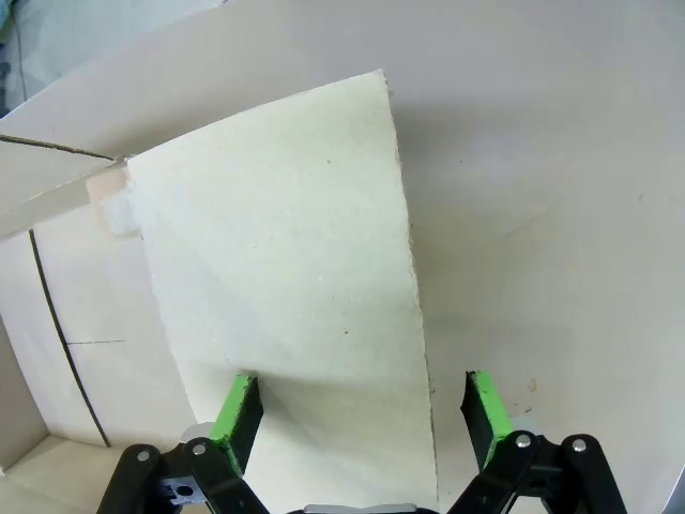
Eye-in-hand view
Q: the depth at the point at [128, 285] in cm?
A: 28.5 cm
Q: the depth at the point at [276, 123] in cm?
A: 11.7 cm
Q: the depth at the point at [256, 65] in cm?
A: 23.4 cm
Q: the depth at the point at [432, 375] in cm?
A: 26.9 cm
